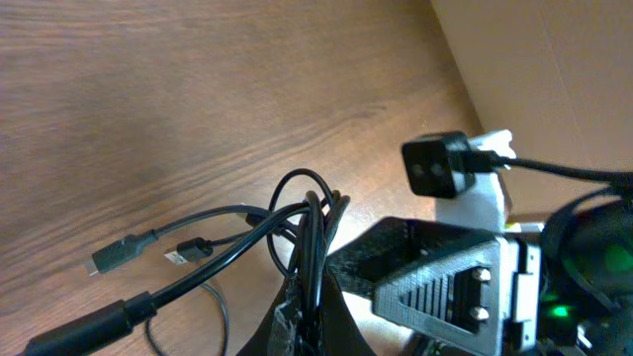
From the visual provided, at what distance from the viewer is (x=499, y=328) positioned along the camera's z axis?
16.1 centimetres

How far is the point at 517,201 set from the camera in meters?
0.801

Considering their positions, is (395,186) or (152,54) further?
(395,186)

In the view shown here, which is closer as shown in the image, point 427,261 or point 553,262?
point 427,261

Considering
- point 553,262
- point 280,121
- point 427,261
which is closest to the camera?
point 427,261

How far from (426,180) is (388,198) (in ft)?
0.905

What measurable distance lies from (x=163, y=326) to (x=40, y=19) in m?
0.262

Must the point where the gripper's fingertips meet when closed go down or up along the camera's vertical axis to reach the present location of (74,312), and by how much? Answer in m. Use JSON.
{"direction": "down", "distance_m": 0.061}

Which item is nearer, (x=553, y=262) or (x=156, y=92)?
(x=553, y=262)

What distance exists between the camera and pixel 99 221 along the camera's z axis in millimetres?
246

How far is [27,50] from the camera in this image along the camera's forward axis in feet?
0.788

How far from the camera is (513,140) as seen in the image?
74.7 centimetres

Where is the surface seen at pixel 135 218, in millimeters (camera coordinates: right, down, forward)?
(-150, 32, 262)

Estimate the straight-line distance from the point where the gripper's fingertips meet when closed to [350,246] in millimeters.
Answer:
126

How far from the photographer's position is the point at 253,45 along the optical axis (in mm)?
383

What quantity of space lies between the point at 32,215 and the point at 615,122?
0.869 meters

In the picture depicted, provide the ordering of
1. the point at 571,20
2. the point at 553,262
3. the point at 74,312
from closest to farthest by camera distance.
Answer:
the point at 553,262
the point at 74,312
the point at 571,20

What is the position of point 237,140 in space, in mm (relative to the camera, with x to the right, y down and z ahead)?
(-84, -40, 340)

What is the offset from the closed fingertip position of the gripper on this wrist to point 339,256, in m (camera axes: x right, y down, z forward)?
(0.016, 0.018, 0.119)

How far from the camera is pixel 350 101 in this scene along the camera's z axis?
47.8 cm

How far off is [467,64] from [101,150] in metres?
0.765

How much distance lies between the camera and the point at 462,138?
20.2 centimetres

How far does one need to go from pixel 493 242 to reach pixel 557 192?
0.727 m

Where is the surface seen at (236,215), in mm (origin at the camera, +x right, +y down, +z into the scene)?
(-81, 36, 322)

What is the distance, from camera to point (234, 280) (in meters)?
0.306

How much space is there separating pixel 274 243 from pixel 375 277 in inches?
5.75

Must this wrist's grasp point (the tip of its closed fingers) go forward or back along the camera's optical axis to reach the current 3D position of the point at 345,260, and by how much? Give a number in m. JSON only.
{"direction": "forward", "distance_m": 0.120}
